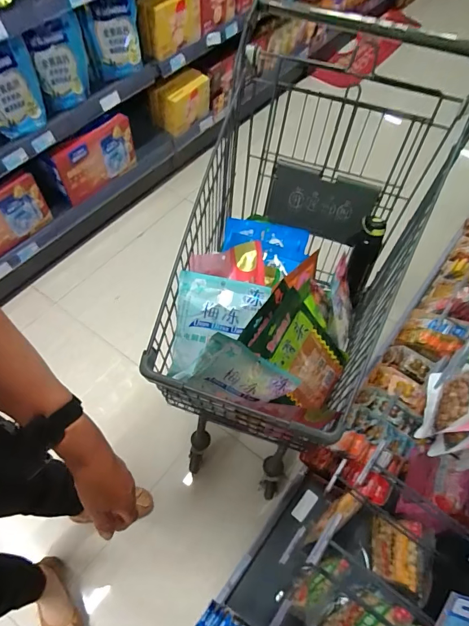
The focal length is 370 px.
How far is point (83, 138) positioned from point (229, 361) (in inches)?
52.81

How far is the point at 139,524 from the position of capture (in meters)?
1.125

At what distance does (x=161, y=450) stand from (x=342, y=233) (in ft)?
3.052

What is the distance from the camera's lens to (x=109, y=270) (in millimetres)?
1712

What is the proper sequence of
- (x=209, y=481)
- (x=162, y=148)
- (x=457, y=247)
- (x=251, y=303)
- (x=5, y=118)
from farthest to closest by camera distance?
(x=162, y=148) → (x=457, y=247) → (x=5, y=118) → (x=209, y=481) → (x=251, y=303)

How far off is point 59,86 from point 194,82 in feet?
2.009

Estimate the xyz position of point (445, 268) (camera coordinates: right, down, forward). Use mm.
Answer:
(778, -141, 1400)

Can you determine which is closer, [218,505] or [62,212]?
[218,505]

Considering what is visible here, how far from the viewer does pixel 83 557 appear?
1029 mm

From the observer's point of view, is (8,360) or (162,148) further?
(162,148)

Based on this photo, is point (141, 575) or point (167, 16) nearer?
point (141, 575)

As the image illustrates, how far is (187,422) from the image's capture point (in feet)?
4.236

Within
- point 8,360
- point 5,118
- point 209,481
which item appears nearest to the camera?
point 8,360

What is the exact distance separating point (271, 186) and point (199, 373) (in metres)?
0.601

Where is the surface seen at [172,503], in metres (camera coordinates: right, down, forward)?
(-0.211, 0.663, 1.164)

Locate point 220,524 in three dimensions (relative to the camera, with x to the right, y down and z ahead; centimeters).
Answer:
(-4.6, 70.5, 110.6)

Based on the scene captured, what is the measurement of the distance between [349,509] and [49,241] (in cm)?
151.3

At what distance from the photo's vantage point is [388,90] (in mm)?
848

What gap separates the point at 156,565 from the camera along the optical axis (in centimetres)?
103.1

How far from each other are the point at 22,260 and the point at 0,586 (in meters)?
1.160

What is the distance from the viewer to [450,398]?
65.0 cm

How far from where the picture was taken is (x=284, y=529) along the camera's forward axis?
909 mm

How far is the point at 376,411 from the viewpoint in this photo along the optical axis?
41.23 inches
